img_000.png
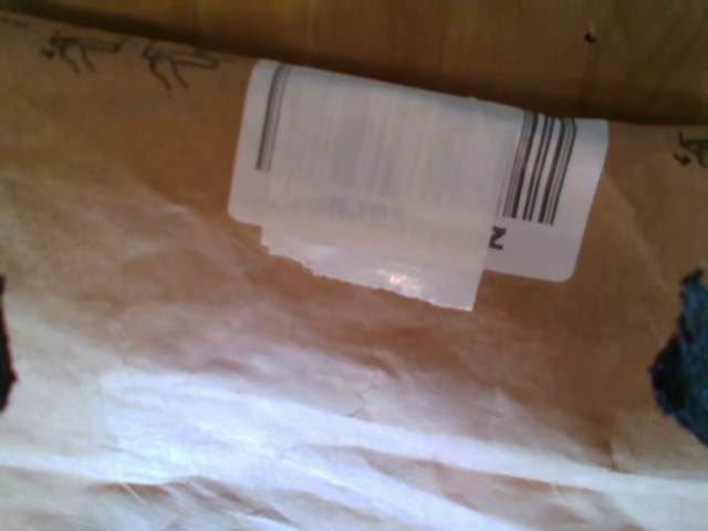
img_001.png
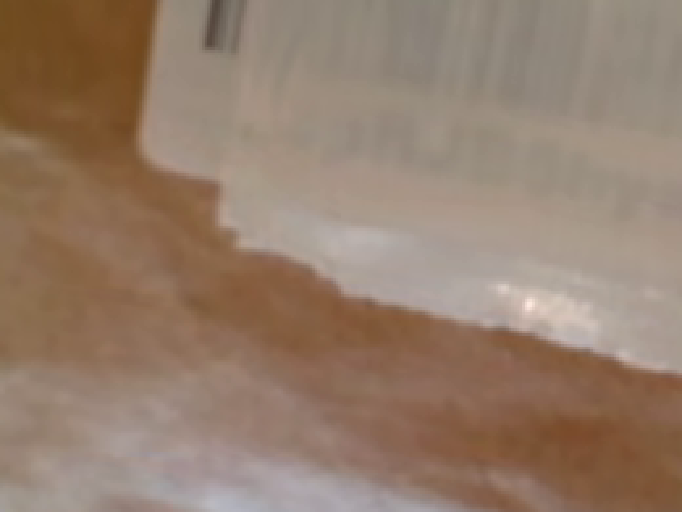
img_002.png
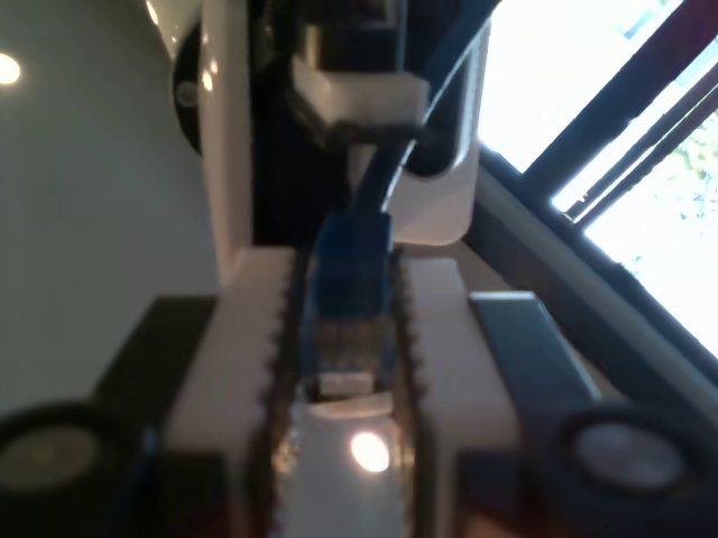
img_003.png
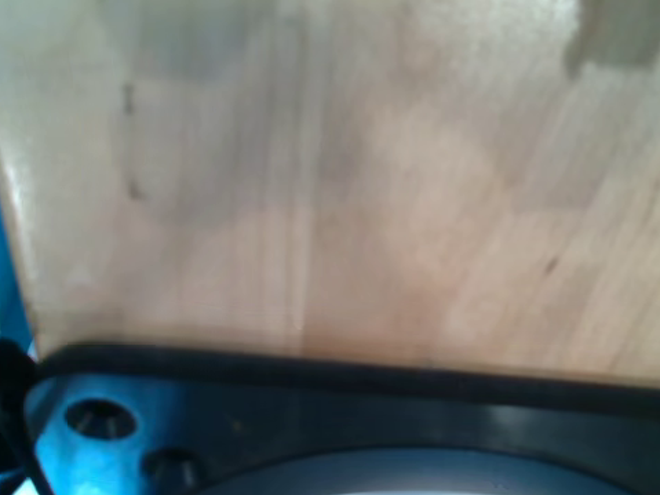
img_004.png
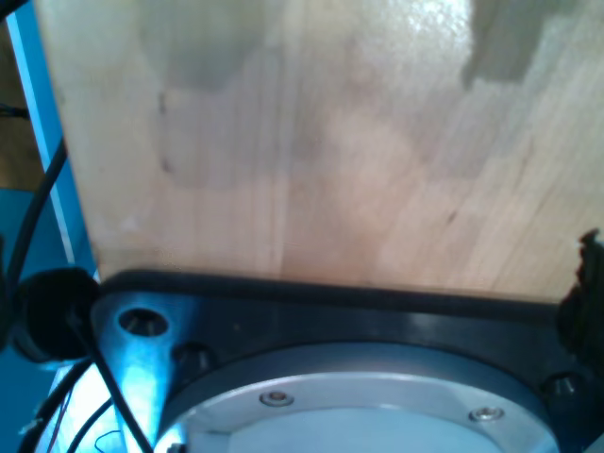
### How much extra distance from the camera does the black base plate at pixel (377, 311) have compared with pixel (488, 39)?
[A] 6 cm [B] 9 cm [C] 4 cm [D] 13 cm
[C]

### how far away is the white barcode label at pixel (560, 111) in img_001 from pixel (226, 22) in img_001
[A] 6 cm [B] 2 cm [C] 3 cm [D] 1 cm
[C]

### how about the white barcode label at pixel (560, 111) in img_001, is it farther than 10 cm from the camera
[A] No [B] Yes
[B]

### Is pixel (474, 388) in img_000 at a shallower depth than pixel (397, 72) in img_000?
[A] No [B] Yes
[B]

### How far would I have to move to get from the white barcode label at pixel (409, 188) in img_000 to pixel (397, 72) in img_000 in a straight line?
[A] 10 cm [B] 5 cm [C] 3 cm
[A]

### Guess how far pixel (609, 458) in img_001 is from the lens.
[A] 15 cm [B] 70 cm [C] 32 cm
[A]

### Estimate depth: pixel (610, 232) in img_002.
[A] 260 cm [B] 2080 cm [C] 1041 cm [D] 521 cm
[A]

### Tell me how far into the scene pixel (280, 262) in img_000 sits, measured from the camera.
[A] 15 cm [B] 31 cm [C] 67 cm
[A]

